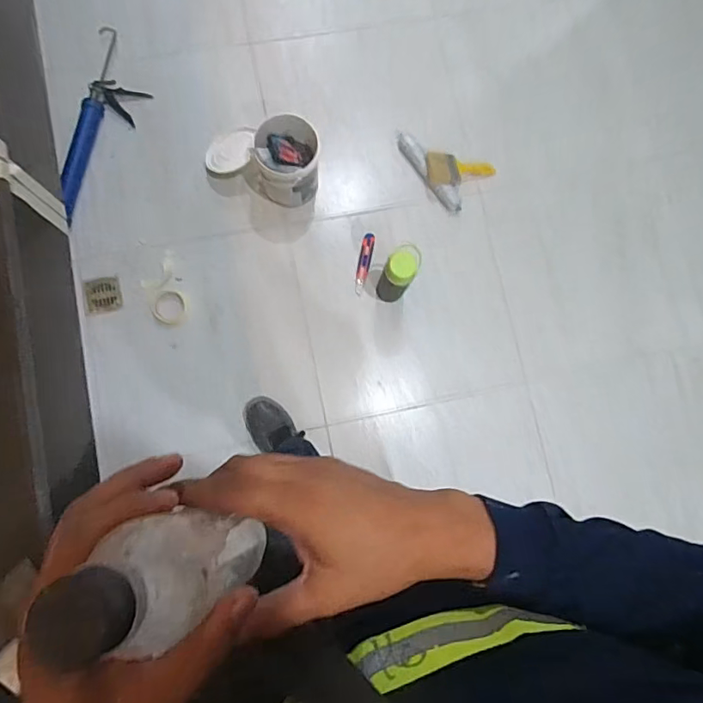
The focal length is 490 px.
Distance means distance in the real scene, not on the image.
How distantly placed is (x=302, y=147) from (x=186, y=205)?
1.333 ft

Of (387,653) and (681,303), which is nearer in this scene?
(387,653)

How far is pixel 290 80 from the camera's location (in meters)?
1.504

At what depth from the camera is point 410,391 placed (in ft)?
4.695

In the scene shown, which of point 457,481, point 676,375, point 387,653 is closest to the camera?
point 387,653

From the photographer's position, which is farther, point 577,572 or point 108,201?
point 108,201

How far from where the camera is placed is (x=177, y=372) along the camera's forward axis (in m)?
1.379

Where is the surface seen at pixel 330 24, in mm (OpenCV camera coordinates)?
(-66, -1023, 1524)

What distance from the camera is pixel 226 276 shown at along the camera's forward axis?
1431 millimetres

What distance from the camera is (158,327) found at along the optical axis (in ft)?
4.565

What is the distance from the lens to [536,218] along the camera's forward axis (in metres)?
1.538

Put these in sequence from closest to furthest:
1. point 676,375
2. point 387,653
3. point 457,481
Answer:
point 387,653 < point 457,481 < point 676,375

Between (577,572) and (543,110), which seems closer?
(577,572)

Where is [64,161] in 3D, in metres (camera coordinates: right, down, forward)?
(-0.825, -0.545, 1.402)

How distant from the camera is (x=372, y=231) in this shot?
1476 mm

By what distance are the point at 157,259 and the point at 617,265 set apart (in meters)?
1.442

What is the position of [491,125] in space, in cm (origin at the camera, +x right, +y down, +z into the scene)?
(44.1, -71.5, 154.0)

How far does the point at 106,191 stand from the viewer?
1.447 m

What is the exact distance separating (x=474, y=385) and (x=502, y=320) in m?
0.221

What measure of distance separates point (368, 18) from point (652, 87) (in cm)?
92.2

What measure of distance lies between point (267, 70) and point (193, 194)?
450 millimetres

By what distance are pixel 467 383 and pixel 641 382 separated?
566 millimetres

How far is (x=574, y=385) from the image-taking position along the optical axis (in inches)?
57.85
